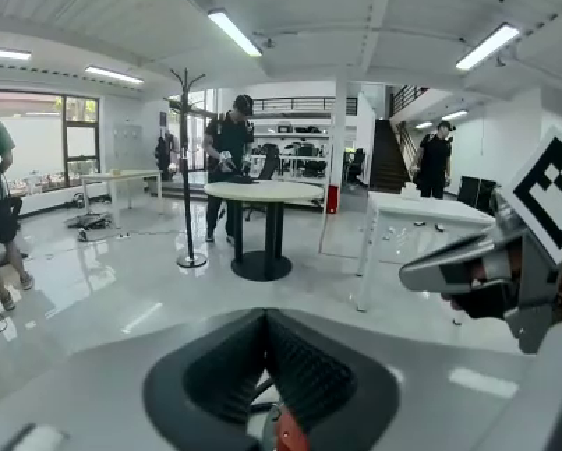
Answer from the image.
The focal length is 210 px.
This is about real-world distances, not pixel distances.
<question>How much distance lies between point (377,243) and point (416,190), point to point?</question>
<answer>0.56 meters</answer>
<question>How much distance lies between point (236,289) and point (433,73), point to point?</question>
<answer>4.88 meters</answer>
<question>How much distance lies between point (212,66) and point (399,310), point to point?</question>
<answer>4.71 meters</answer>
